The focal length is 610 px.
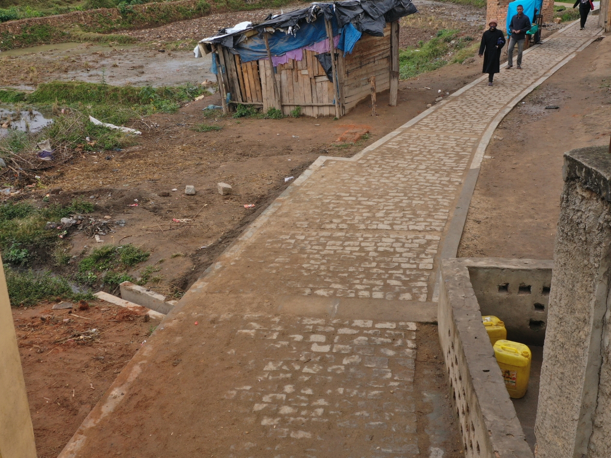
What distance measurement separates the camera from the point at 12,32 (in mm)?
33357

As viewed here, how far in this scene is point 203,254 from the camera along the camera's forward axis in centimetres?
840

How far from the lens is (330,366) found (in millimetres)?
5576

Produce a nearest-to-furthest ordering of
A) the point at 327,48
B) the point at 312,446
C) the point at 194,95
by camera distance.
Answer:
the point at 312,446 → the point at 327,48 → the point at 194,95

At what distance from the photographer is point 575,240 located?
2532mm

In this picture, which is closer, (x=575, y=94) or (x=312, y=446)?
(x=312, y=446)

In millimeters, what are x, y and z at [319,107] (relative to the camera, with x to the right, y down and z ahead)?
(352, -3101, 15476)

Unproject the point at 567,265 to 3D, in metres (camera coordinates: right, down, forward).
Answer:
(1.11, 0.15, 2.62)

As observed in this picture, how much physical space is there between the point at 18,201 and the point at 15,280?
11.6 feet

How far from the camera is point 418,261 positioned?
7.38m

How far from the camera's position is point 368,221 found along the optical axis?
857 centimetres

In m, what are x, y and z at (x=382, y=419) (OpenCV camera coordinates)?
(0.62, 1.53, 4.93)

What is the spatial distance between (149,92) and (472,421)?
1722 cm

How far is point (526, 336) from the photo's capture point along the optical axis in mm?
6064

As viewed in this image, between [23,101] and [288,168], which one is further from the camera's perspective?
[23,101]

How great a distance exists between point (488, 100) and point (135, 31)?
2799cm

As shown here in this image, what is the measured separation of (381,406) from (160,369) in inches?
82.0

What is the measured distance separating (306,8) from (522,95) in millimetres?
5873

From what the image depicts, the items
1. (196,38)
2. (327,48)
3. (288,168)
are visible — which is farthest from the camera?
(196,38)

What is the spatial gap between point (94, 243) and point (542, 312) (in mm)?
6377

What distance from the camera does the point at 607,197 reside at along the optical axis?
2.25m

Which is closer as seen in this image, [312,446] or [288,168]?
[312,446]

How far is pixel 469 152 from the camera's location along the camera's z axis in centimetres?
1147
